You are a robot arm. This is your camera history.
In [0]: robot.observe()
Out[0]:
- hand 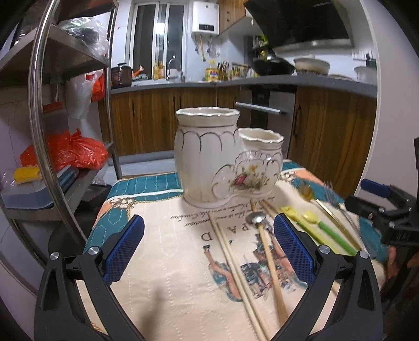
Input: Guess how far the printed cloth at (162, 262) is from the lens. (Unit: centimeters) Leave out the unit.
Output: 14.6
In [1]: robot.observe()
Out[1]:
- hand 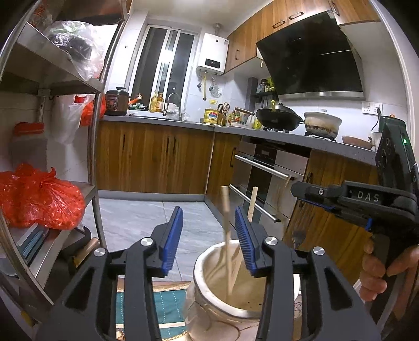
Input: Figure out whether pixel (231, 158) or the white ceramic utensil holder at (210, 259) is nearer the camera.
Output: white ceramic utensil holder at (210, 259)
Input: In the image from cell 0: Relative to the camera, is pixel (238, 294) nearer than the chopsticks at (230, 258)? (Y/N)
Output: Y
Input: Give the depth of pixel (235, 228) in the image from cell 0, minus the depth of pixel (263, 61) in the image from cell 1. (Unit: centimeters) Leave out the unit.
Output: -102.5
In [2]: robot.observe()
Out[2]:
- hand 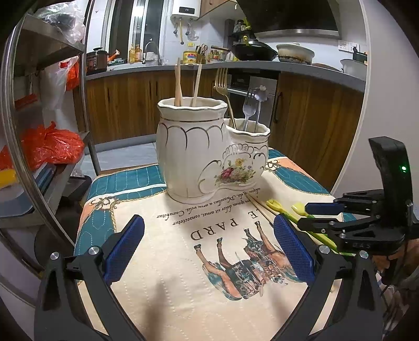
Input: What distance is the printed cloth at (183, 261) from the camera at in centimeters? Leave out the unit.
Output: 14.9
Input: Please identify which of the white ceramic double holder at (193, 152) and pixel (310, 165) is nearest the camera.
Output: white ceramic double holder at (193, 152)
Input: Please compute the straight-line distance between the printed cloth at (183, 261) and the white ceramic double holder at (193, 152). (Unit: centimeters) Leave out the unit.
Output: 11.8
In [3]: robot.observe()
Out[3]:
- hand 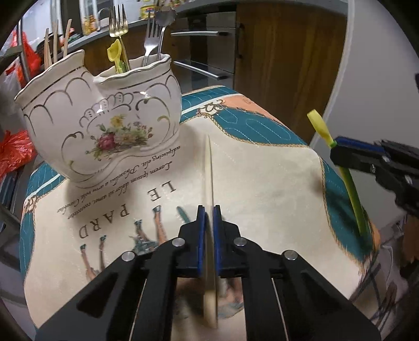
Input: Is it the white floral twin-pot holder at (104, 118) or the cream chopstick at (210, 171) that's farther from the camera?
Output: cream chopstick
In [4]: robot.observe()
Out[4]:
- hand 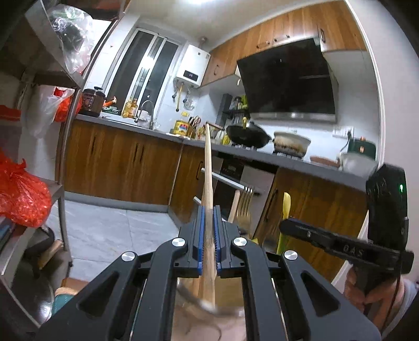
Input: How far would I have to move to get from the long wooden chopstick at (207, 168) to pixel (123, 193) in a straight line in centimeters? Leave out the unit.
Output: 144.4
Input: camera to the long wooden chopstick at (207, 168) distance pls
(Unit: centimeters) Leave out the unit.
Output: 16.2
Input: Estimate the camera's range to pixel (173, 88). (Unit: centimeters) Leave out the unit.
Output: 186.4
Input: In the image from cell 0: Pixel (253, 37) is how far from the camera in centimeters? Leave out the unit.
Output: 136.7
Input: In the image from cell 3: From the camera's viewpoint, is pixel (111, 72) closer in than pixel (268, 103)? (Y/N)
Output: Y
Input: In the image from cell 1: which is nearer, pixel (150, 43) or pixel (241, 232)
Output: pixel (241, 232)
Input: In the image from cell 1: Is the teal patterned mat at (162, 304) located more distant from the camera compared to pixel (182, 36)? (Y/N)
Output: N
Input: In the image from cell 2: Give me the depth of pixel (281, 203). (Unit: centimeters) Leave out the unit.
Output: 23.7
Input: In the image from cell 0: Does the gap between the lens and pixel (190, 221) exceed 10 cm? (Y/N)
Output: Y
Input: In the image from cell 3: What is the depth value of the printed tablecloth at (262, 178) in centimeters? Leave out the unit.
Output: 15.2
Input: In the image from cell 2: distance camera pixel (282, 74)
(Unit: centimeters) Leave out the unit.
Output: 56.5
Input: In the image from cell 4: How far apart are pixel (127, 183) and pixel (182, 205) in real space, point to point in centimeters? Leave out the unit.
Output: 55.1
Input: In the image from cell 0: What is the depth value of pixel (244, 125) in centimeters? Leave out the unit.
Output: 111.3
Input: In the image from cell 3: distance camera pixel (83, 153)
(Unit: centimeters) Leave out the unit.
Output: 11.3
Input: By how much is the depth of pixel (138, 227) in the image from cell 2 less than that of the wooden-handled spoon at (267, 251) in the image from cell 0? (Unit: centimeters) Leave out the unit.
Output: 5.5
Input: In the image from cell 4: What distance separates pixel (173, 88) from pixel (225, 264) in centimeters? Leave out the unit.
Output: 216.9
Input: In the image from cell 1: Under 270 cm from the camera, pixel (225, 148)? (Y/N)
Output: Y
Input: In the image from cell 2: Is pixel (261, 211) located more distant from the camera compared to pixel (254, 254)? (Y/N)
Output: Y
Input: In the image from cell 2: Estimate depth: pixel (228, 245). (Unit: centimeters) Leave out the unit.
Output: 17.1
